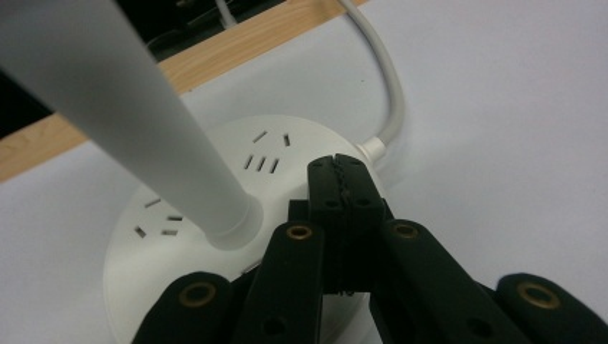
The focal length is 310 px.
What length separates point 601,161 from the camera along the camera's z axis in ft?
0.44

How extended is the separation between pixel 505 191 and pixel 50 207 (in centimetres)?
25.6

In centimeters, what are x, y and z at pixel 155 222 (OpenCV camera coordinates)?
(-6.3, 2.1, 13.1)

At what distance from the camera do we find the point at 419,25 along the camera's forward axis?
21.2 centimetres

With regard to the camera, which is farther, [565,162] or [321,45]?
[321,45]

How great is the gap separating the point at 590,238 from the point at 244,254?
0.431 feet

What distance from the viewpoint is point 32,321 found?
153 millimetres

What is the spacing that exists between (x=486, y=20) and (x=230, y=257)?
21.3 centimetres

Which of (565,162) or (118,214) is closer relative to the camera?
(565,162)

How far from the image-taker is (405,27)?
0.704 ft

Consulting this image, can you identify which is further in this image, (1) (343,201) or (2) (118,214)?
(2) (118,214)

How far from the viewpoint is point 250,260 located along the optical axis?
112 millimetres

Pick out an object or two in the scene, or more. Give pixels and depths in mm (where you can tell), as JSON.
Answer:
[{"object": "tapering stem", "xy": [136, 122], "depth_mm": 68}, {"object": "white cable", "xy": [392, 93]}]

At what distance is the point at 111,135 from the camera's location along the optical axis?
0.07m

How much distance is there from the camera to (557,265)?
0.380 feet

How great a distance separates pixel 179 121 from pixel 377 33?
7.20 inches

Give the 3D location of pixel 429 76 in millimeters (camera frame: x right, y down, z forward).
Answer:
(74, -57, 184)

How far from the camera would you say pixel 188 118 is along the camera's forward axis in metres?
0.08
